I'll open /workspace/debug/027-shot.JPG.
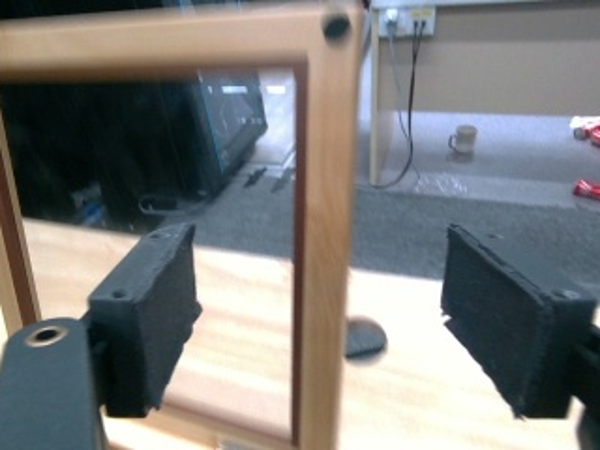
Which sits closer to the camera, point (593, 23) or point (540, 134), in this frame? point (593, 23)
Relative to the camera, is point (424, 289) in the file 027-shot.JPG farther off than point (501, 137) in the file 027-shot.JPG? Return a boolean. false
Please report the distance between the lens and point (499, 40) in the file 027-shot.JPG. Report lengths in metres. 1.27 m
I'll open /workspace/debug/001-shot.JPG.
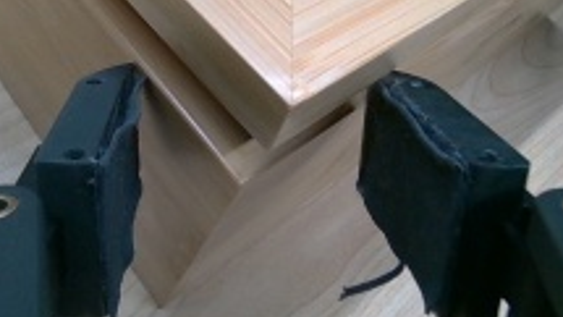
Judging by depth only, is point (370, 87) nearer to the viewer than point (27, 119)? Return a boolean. true
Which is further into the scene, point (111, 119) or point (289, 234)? point (289, 234)
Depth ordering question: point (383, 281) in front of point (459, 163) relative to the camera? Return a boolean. false
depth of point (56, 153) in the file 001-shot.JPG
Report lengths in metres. 0.07 m
